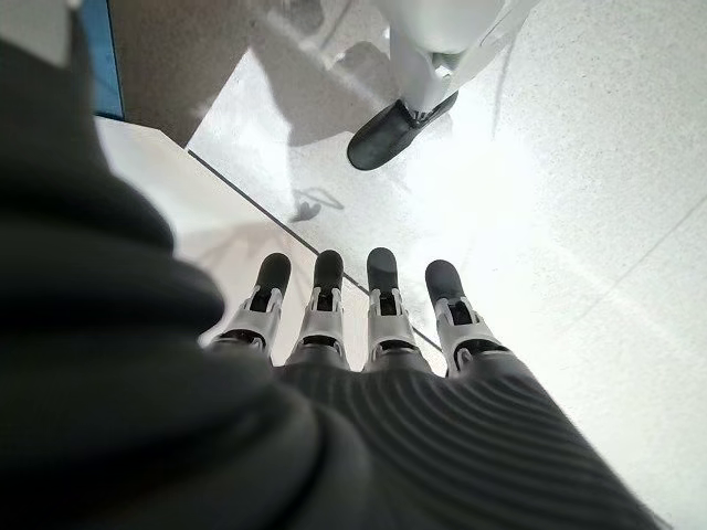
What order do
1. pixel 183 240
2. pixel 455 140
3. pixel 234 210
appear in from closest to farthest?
pixel 183 240
pixel 234 210
pixel 455 140

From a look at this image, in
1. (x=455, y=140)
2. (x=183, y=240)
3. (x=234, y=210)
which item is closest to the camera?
(x=183, y=240)

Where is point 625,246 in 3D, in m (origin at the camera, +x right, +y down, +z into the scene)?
(0.454, 0.005, 0.553)

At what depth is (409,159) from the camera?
553 millimetres

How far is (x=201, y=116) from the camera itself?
1.861ft

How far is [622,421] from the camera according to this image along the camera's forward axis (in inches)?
22.95

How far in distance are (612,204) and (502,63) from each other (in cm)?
27.1

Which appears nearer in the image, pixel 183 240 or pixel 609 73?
pixel 183 240

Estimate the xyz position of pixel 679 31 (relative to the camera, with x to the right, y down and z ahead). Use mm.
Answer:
(489, -297, 501)

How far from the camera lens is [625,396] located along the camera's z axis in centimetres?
58.1

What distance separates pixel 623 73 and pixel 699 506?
2.363ft

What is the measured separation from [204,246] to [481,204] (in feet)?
1.42

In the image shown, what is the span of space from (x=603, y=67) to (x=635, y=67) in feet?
0.14

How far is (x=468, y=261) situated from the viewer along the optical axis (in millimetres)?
568

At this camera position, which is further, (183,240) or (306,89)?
(306,89)

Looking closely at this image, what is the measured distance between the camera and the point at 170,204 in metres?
0.33

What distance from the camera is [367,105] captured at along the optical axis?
546 millimetres

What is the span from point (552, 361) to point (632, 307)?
0.15 metres

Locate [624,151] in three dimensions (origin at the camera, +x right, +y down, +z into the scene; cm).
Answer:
(43.4, -13.6, 53.2)

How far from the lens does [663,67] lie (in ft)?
1.68

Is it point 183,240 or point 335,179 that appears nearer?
point 183,240

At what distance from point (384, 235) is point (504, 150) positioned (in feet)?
0.72

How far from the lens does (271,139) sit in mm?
566
